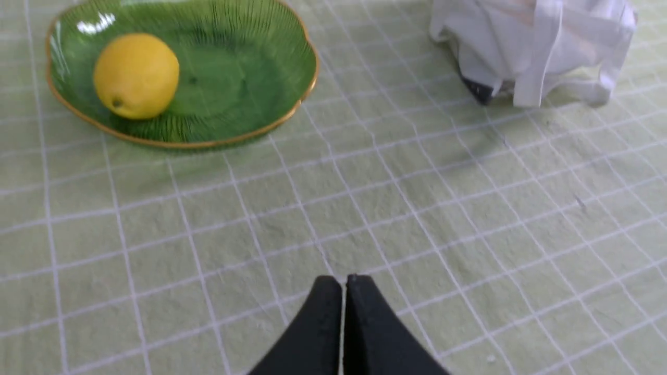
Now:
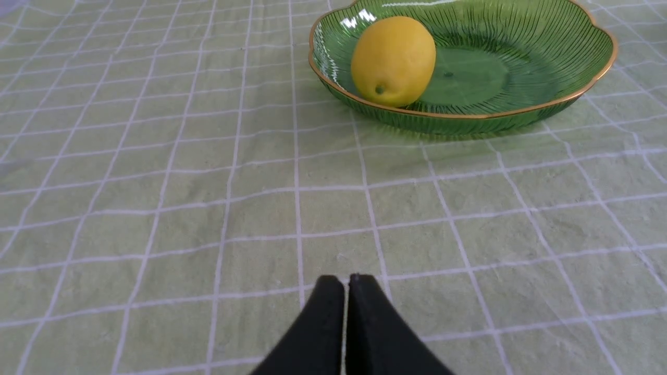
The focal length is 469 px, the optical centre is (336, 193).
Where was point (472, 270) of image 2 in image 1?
[203, 276]
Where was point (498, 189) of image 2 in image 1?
[228, 201]
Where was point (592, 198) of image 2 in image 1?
[295, 202]
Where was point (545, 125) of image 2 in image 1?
[269, 135]
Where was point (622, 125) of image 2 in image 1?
[324, 132]
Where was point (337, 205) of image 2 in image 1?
[90, 232]
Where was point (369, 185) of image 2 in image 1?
[119, 207]
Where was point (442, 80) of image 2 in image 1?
[187, 87]
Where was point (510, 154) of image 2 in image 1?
[239, 167]
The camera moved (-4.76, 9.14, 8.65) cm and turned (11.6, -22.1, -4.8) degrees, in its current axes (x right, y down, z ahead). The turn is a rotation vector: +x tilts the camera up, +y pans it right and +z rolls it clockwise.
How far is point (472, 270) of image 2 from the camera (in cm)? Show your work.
Same point in image 1: (203, 276)
Lens distortion: small
With the camera's turn undone = (203, 276) rotated by (-11.6, 22.1, 4.8) degrees = (375, 371)
Disparity in y = 371 − 270 = 101 px
Pixels from centre = 371 − 193 = 178 px
Depth = (focal length × move down − pixels from centre × move ahead) ÷ disparity = (469 × 9.14 − 178 × 8.65) ÷ 101 = (4286.66 − 1539.7) ÷ 101 = 2746.96 ÷ 101 = 27.2 cm
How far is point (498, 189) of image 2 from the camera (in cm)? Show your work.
Same point in image 1: (228, 201)
Lens distortion: small
With the camera's turn undone = (228, 201) rotated by (-11.6, 22.1, 4.8) degrees = (407, 296)
Disparity in y = 296 − 189 = 107 px
Pixels from centre = 296 − 193 = 103 px
Depth = (focal length × move down − pixels from centre × move ahead) ÷ disparity = (469 × 9.14 − 103 × 8.65) ÷ 107 = (4286.66 − 890.95) ÷ 107 = 3395.71 ÷ 107 = 31.7 cm
